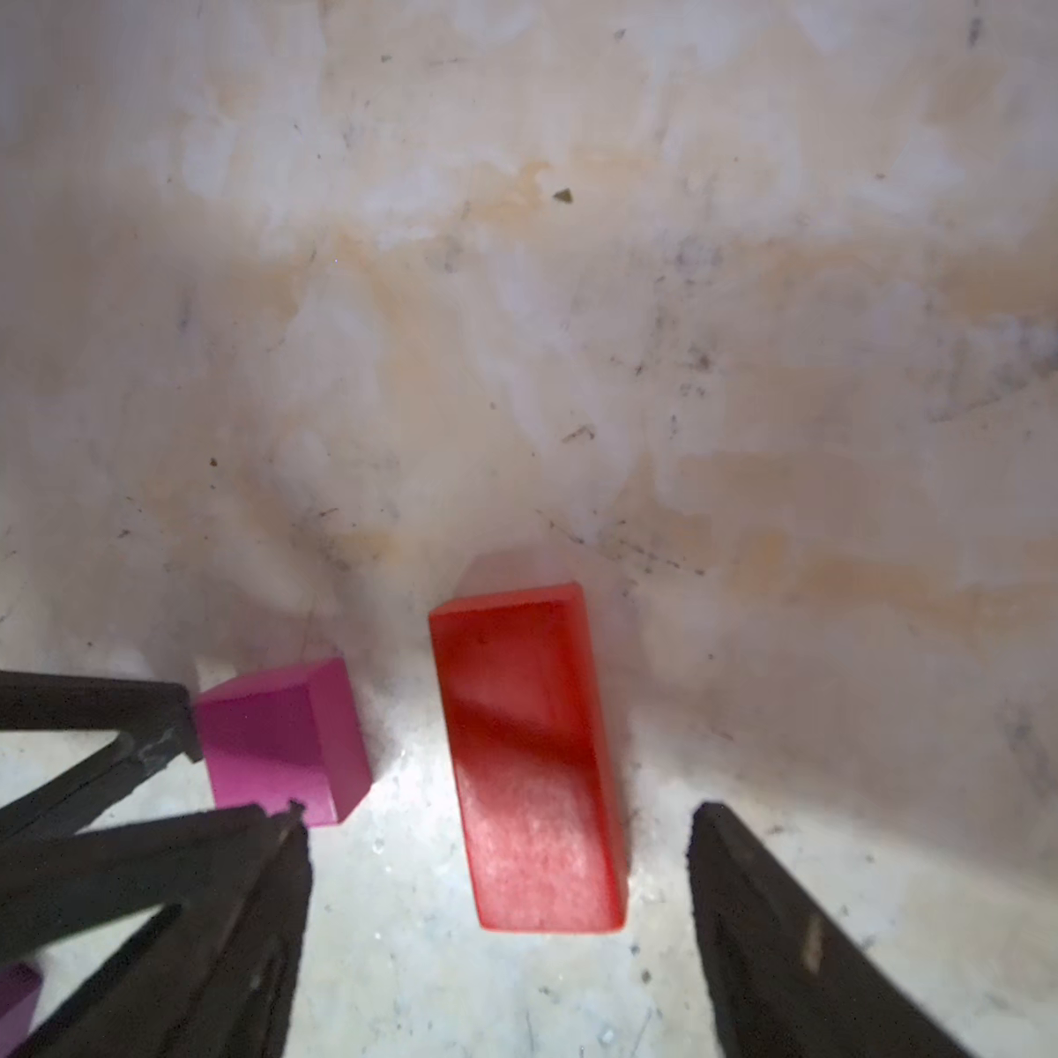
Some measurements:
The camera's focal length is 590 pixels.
Please work out how wide the shiny red-orange rectangular block at pixel (527, 761) is. Use cm. A rough figure will do.
=> 3 cm
Estimate the true distance between the glossy magenta block at pixel (281, 742) and the shiny red-orange rectangular block at pixel (527, 761). Use cm. A rough figure will do.
=> 5 cm
If you measured the shiny red-orange rectangular block at pixel (527, 761) with a tape, what would you get along its longest side? Use cm. A rough figure will do.
=> 6 cm
What's the distance to the shiny red-orange rectangular block at pixel (527, 761) from the camera position? Use cm. A rough figure will do.
=> 11 cm
